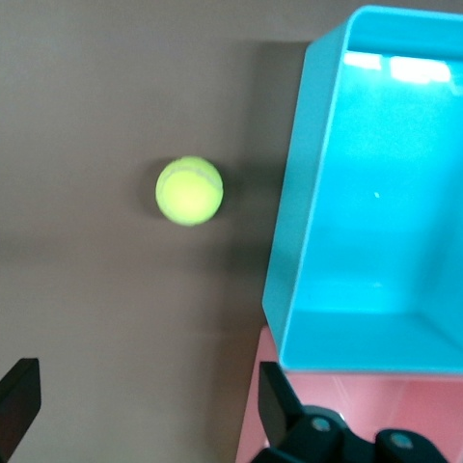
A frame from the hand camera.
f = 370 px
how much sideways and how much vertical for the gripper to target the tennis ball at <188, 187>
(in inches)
0.9 right, 3.1 up
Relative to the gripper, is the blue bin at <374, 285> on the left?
No
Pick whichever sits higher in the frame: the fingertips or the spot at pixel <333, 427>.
The fingertips
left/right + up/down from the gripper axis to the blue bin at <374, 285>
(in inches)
10.2 right, 1.5 down
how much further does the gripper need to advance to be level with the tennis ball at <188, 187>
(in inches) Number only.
7.6
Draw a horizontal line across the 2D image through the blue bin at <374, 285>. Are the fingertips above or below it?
Below
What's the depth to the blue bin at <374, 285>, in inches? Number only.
18.1
